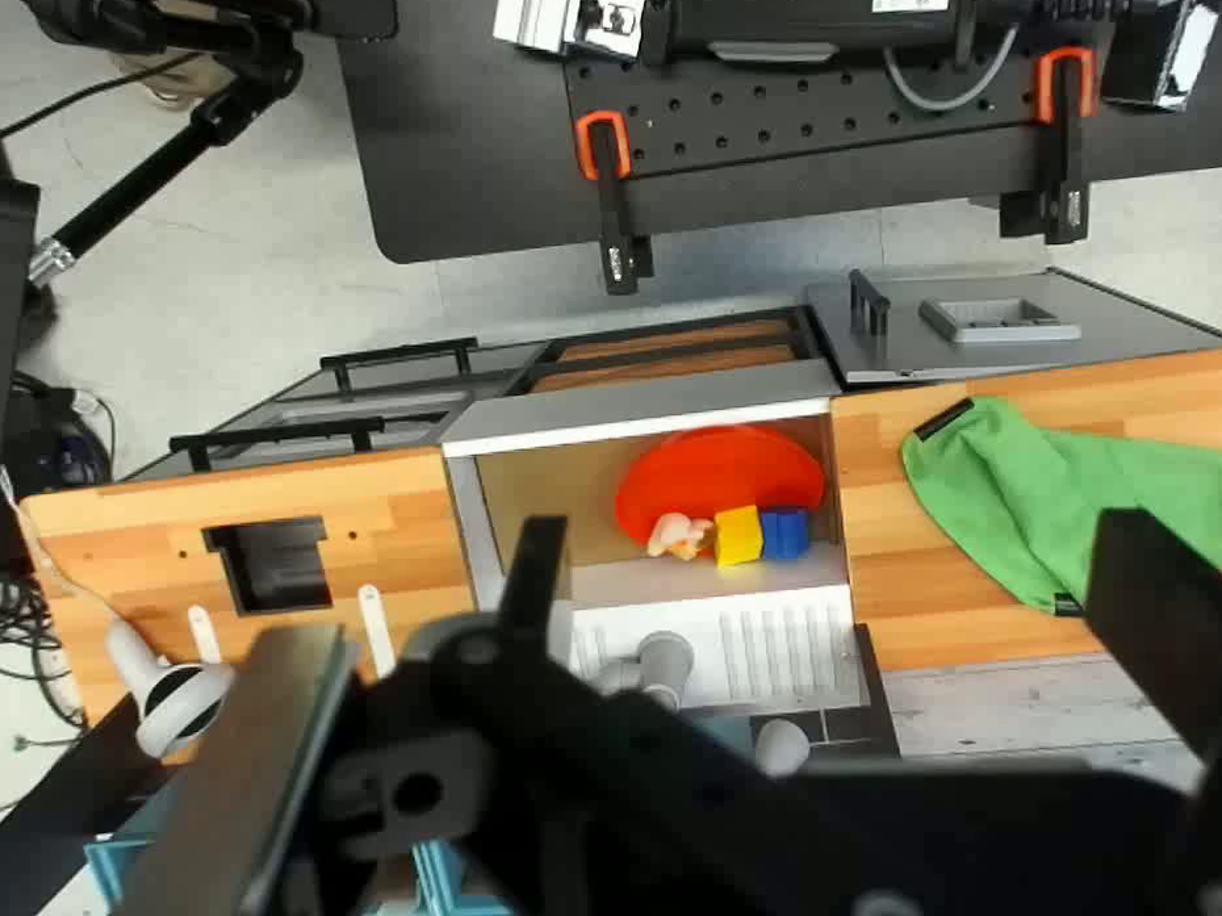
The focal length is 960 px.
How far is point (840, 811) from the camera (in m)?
0.09
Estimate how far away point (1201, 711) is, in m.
0.14
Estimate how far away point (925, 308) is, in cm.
108.9
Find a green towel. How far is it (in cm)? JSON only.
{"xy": [1013, 480], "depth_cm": 75.2}
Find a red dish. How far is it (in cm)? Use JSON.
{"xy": [727, 467], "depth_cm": 86.5}
